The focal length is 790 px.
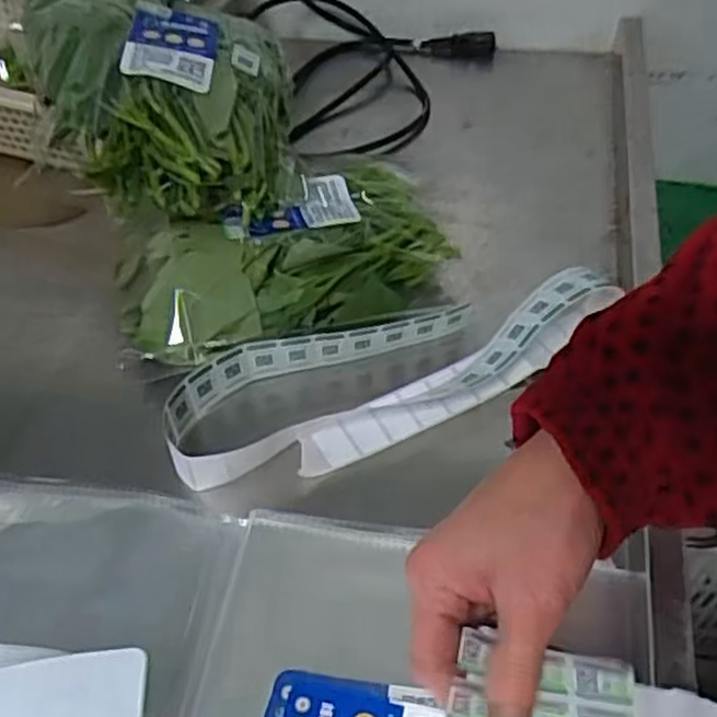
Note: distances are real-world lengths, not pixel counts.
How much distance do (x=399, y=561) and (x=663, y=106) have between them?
641 millimetres

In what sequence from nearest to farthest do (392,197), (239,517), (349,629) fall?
(349,629) < (239,517) < (392,197)

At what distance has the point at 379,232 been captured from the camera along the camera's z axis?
22.88 inches

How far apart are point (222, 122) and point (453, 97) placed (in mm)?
298

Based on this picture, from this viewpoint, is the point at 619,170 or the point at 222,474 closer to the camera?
the point at 222,474

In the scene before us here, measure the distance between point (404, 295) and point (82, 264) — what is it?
0.873ft

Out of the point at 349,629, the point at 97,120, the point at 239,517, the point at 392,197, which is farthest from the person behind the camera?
the point at 392,197

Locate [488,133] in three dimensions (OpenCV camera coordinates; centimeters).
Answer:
(12.0, -20.4, 74.9)

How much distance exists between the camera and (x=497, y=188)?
69.5 centimetres

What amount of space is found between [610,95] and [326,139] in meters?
0.271

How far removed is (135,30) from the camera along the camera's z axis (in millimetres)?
581

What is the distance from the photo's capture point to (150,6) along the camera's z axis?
0.603m

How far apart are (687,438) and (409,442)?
0.237 meters

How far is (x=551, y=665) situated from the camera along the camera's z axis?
322 mm

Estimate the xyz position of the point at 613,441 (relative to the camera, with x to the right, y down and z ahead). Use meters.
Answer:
(0.100, 0.033, 0.305)

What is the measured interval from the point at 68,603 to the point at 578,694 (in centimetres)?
27.8

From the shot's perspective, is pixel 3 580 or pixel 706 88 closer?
pixel 3 580

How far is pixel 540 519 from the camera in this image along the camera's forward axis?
297mm

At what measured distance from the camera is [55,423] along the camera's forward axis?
2.052 ft

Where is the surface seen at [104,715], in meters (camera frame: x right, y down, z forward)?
(-0.120, 0.168, 0.357)

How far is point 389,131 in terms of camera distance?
2.452 ft

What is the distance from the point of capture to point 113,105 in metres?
0.561

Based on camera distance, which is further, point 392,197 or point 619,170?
point 619,170
